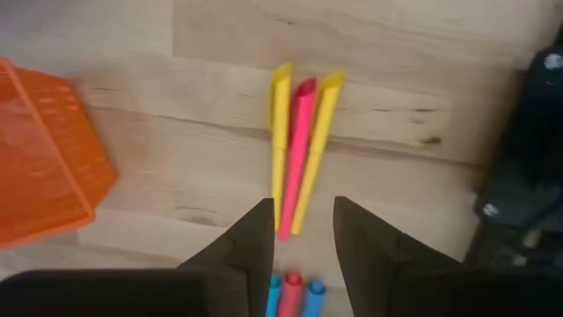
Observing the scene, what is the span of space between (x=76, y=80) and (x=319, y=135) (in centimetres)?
19.4

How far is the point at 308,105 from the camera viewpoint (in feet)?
0.684

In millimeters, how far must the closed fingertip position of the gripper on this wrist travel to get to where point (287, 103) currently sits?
117

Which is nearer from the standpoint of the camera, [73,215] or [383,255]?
[383,255]

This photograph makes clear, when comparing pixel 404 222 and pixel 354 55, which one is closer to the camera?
pixel 354 55

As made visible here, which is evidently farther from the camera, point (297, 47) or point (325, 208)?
point (325, 208)

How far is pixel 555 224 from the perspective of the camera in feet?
0.667

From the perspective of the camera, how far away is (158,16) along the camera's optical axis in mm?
202

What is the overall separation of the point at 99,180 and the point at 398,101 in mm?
232

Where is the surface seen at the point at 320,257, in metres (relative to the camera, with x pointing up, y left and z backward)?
(-0.089, -0.036, -0.259)

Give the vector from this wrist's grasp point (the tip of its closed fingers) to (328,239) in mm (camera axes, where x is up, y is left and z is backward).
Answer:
(-52, -31, -144)

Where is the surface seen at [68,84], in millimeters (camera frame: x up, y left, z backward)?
(57, 162, -215)

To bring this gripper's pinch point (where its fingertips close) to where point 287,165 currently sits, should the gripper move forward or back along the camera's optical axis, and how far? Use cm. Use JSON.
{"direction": "forward", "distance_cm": 12.3}

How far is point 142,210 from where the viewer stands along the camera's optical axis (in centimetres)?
25.4

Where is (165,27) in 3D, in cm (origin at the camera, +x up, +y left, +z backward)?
(9.5, 8.3, -20.4)

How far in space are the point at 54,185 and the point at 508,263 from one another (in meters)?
0.381

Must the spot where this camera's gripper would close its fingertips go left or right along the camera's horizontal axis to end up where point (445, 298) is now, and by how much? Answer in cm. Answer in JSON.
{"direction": "right", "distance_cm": 1.7}

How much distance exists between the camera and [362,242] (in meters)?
0.078

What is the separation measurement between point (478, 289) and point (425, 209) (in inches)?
8.75

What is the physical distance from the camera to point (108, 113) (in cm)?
22.8

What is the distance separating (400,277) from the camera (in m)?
0.060

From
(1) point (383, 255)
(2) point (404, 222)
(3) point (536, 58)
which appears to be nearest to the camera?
(1) point (383, 255)

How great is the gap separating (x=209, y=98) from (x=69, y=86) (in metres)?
0.107

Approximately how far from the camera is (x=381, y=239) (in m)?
0.071

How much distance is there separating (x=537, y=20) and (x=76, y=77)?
1.092 feet

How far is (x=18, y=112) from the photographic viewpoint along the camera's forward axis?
0.227m

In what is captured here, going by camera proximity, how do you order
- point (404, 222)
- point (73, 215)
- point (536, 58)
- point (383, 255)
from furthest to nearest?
1. point (404, 222)
2. point (73, 215)
3. point (536, 58)
4. point (383, 255)
